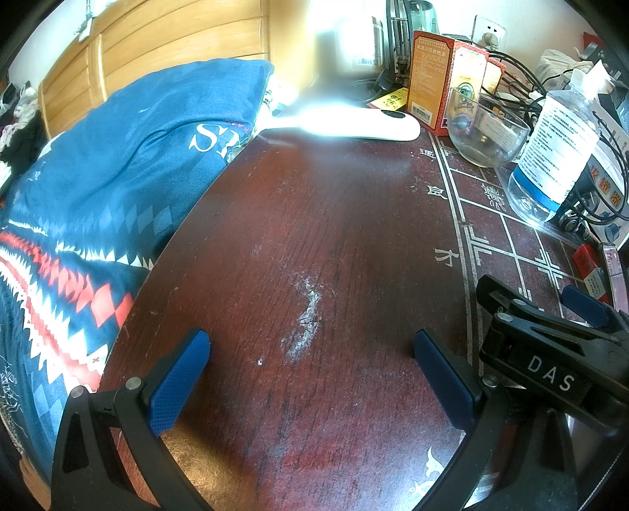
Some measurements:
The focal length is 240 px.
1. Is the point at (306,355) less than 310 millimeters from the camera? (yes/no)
yes
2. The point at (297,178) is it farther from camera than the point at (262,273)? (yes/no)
yes
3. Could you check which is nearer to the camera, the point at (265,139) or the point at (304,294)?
The point at (304,294) is nearer the lens.
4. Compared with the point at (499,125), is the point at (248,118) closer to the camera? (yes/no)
no
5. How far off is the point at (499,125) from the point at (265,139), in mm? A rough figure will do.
Roughly 298 millimeters in a straight line.
